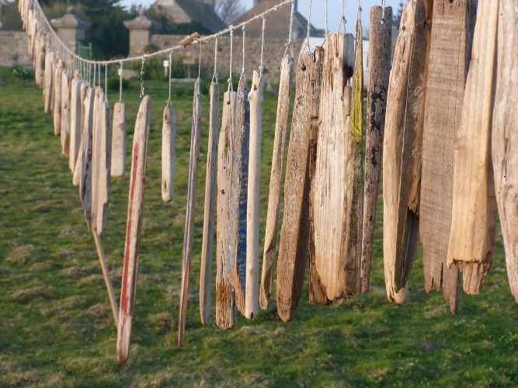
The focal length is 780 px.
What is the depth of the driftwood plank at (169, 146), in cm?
307.0
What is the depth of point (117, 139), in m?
3.523
